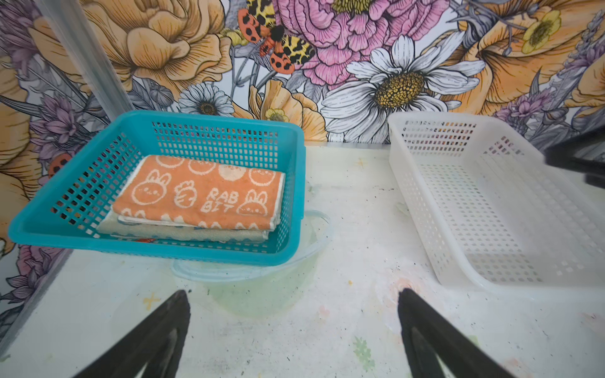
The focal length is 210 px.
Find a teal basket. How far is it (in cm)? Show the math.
Position in the image: (57, 221)
Edges: (55, 175), (304, 196)
Size in the image = sqrt((304 - 55)^2 + (196 - 175)^2) = 250 px
Real size ≈ 35.5 cm
Distance from the camera = focal length * real size / size in the image = 210 * 35.5 / 250 = 29.8 cm
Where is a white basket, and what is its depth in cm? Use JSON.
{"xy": [511, 229], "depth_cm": 41.7}
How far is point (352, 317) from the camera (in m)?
0.305
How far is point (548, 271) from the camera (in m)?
0.366
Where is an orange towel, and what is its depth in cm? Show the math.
Position in the image: (177, 191)
Edges: (125, 186), (281, 200)
Size in the image = sqrt((281 - 125)^2 + (200 - 186)^2) = 157 px
Real size ≈ 25.8 cm
Distance from the camera = focal length * real size / size in the image = 210 * 25.8 / 157 = 34.5 cm
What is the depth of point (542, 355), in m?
0.290
